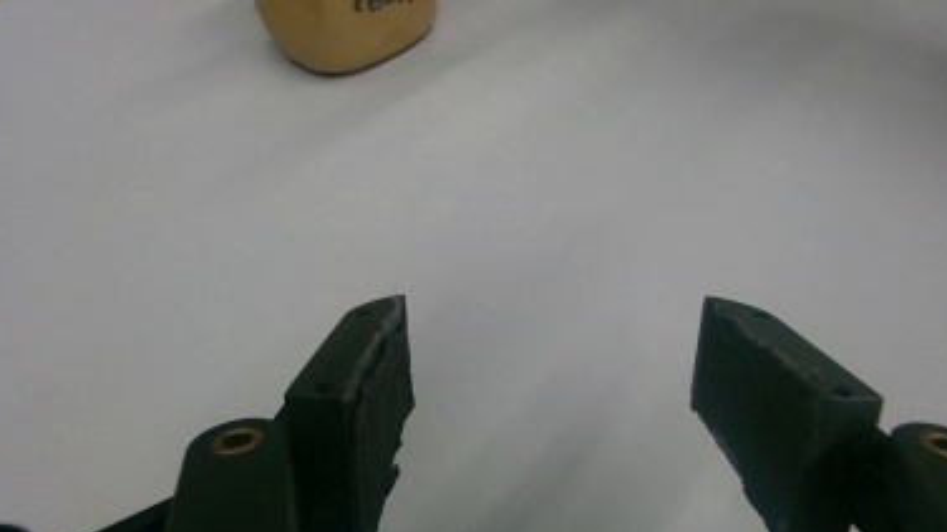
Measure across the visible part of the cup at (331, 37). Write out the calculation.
Real size ≈ 7.1 cm
Edge pixels: (270, 37), (424, 37)
Size in pixels = 424 - 270 = 154 px
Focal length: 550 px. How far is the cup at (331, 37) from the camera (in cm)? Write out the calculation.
Depth = focal length · real size / size in pixels = 550 · 7.1 / 154 = 25.4 cm
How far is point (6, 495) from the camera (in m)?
0.156
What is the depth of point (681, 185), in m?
0.230
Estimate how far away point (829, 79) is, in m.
0.273
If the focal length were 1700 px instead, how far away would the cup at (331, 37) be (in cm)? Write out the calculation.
Depth = focal length · real size / size in pixels = 1700 · 7.1 / 154 = 78.4 cm
